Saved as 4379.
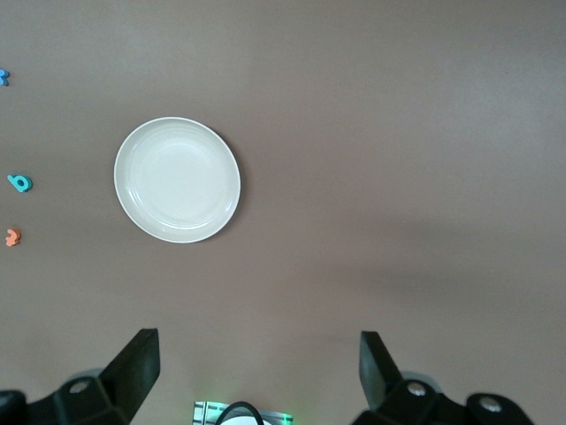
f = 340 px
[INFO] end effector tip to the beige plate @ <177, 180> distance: 43.6 centimetres
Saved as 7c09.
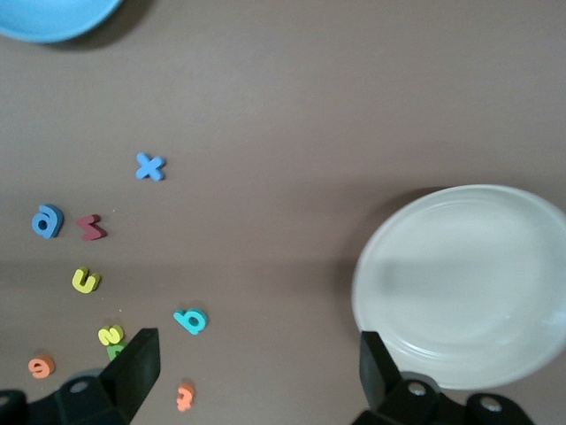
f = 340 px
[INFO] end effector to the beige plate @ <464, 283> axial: 15.6 centimetres
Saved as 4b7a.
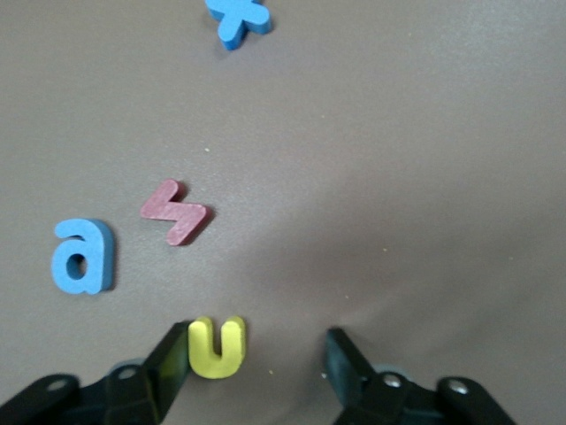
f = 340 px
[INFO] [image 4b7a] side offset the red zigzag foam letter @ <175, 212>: 3.7 centimetres left
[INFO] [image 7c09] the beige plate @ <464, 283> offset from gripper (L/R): 18.3 centimetres right
